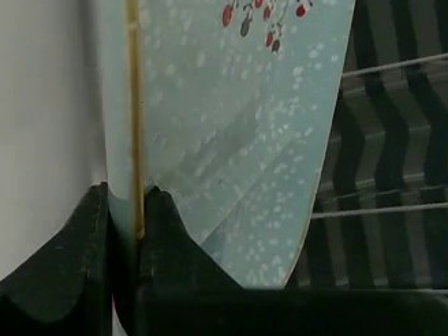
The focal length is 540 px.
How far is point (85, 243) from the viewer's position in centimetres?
9.8

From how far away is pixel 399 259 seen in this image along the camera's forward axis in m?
0.42

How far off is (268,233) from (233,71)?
0.230 ft

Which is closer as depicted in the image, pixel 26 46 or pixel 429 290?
pixel 429 290

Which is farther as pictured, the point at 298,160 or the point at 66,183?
the point at 66,183

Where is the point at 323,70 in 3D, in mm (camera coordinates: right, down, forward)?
(38, -38, 210)

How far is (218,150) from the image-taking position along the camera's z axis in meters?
0.18

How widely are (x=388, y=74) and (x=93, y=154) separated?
40.8cm

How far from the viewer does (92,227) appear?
0.351 feet

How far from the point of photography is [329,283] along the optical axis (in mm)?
441

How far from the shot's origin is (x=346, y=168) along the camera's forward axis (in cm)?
43.4

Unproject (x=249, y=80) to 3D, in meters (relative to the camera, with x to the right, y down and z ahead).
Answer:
(0.008, -0.031, 0.187)

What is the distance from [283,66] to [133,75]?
0.284 feet

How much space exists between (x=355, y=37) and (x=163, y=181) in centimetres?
31.1

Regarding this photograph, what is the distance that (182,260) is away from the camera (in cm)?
9.2

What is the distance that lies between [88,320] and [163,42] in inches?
3.85

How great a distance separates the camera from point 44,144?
633 millimetres

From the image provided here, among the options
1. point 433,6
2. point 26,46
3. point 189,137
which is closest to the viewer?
point 189,137

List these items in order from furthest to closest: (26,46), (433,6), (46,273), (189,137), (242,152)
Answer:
(26,46) → (433,6) → (242,152) → (189,137) → (46,273)

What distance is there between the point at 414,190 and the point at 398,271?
0.202ft

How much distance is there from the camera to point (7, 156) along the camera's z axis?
1.918ft

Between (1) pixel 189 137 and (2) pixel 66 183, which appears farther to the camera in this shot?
(2) pixel 66 183

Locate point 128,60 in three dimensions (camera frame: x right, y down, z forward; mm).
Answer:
(-22, -25, 122)
